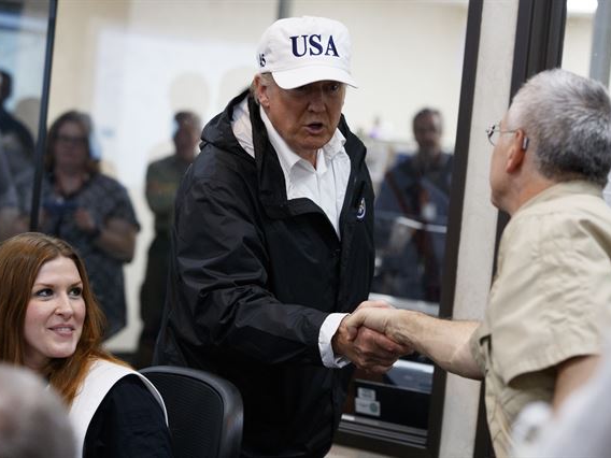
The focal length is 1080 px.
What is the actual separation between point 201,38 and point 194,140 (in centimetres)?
62

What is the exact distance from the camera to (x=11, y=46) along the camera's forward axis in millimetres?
6469

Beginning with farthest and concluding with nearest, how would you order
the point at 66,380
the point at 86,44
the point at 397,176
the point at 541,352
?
the point at 397,176
the point at 86,44
the point at 66,380
the point at 541,352

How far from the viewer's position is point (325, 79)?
2.95 m

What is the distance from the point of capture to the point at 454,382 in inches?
149

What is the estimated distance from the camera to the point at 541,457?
111cm

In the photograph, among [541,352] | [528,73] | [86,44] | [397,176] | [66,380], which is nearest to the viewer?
[541,352]

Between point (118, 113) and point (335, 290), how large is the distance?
382 cm

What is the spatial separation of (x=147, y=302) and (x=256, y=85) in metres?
3.24

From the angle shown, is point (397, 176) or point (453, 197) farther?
point (397, 176)

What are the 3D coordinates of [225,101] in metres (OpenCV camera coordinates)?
(-0.46, -0.73, 6.22)

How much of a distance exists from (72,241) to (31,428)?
4559mm

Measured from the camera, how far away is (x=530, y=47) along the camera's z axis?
141 inches

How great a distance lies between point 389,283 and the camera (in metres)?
7.84

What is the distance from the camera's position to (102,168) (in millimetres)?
6301

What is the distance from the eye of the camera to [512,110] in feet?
6.73

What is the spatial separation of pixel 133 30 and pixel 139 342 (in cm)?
182

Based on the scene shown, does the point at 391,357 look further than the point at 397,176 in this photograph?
No

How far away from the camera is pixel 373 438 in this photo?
3.96m

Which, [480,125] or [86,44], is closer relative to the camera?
[480,125]

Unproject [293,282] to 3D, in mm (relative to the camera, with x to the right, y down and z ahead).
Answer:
(-34, 148, 2994)

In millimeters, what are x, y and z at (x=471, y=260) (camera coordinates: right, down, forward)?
(574, 110, 3730)

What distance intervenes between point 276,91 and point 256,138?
0.15 metres
